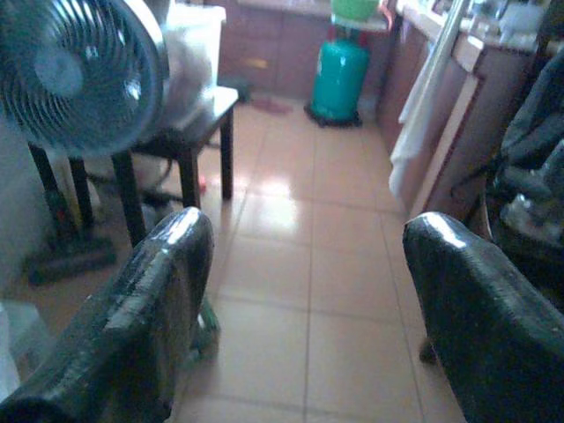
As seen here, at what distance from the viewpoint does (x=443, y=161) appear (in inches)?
42.02

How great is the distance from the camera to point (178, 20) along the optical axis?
0.819 meters

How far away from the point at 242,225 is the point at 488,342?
3.717 feet

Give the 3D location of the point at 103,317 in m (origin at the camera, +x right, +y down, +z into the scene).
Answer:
(-0.030, 0.018, 0.058)

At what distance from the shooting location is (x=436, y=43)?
3.564ft

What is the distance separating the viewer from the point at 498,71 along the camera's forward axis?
907 mm

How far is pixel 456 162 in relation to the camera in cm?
104.8

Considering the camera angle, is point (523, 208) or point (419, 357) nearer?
point (523, 208)

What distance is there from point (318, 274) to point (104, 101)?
2.460ft

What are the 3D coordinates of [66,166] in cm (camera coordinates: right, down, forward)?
(-60.6, -11.6, 97.6)

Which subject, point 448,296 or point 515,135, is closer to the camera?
point 448,296

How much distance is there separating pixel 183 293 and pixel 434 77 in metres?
1.203

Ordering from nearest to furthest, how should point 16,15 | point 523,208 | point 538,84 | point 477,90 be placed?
point 16,15 < point 523,208 < point 538,84 < point 477,90

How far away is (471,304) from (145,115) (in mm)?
504

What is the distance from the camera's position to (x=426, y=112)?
1.145 meters

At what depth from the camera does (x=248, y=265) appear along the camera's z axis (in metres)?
1.048

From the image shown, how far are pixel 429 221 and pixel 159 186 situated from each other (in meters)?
1.079

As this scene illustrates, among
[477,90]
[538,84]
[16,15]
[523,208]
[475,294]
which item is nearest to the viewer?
[475,294]

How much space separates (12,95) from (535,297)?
0.609 metres

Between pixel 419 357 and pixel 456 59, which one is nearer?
pixel 419 357

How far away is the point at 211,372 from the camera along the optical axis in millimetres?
811

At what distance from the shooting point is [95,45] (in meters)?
0.450

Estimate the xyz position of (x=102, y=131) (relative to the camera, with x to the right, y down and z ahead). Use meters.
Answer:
(-0.256, -0.107, 0.495)
